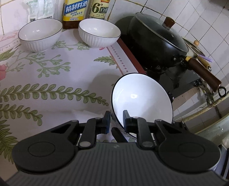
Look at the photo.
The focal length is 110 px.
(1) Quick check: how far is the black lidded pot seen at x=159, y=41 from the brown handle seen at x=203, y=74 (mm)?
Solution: Approximately 161mm
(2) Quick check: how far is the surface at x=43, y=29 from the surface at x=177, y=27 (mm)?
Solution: Approximately 827mm
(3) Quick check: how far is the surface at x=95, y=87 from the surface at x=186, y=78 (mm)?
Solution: Approximately 535mm
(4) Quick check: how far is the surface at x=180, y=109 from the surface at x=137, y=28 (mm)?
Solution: Approximately 961mm
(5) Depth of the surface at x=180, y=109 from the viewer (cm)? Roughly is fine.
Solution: Approximately 94cm
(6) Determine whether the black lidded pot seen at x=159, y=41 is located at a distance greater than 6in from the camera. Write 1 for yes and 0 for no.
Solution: 1
